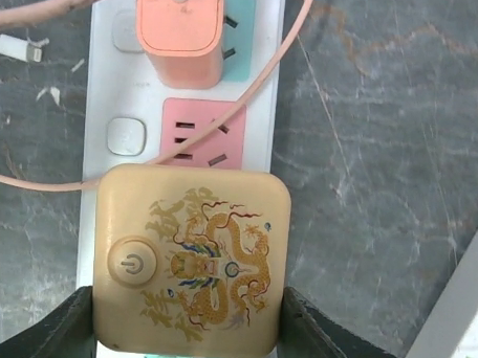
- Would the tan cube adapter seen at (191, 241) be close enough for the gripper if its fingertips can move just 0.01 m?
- no
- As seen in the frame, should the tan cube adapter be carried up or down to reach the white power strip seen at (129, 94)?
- up
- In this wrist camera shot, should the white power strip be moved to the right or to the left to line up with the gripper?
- right
